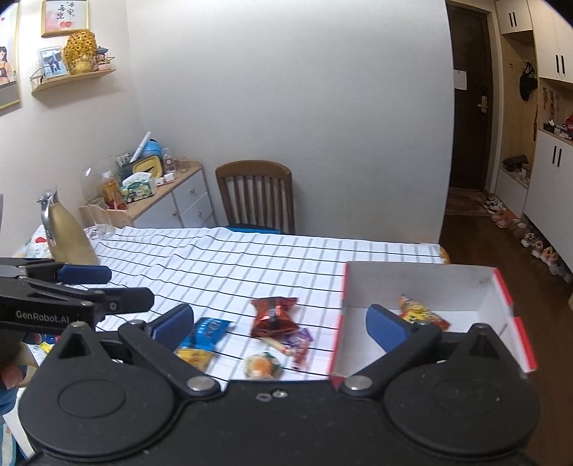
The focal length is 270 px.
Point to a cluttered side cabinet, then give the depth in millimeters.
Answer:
[152, 201], 1013 millimeters

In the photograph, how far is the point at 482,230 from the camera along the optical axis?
6.082 feet

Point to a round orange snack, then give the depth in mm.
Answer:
(261, 367), 357 mm

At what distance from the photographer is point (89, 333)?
68 mm

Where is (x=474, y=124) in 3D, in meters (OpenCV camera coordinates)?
(2.027, -1.259, 2.049)

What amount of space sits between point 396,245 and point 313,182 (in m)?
0.75

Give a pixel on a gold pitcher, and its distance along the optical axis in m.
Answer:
(66, 233), 0.569 m

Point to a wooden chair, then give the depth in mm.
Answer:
[256,195], 1363 mm

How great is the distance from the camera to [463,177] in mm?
2388

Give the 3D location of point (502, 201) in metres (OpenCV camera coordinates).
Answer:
(2.290, -0.444, 2.042)

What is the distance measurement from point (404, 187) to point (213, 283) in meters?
1.03

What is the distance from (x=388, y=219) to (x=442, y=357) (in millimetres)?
1323

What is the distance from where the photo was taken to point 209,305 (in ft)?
1.71

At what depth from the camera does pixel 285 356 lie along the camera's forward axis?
40.4 centimetres

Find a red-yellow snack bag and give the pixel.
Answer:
(423, 314)

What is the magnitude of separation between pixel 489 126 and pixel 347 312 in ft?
9.59

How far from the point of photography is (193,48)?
1002 millimetres

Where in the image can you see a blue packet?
(208,332)

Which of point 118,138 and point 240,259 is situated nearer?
point 240,259

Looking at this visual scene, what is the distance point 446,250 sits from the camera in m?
1.72

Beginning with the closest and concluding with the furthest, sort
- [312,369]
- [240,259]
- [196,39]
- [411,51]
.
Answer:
[312,369], [240,259], [411,51], [196,39]

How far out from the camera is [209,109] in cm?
118.4

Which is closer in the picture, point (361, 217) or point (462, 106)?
point (361, 217)
